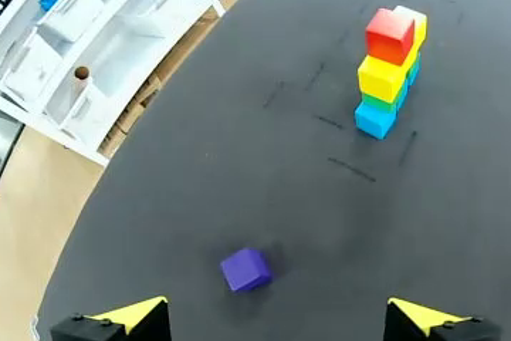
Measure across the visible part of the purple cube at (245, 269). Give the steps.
Actual size ≈ 3.4 cm
Edge pixels: (237, 253), (254, 288)
Apparent size = √((254 - 237)² + (288 - 253)²) = 39 px
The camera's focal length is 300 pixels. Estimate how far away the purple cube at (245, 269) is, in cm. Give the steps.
Distance = focal length × actual size / apparent size = 300 × 3.4 / 39 = 26.2 cm
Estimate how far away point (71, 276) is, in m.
0.36
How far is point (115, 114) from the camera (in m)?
1.40
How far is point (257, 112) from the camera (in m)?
0.34
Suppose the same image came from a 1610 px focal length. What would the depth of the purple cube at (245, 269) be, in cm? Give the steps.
Distance = focal length × actual size / apparent size = 1610 × 3.4 / 39 = 140.4 cm
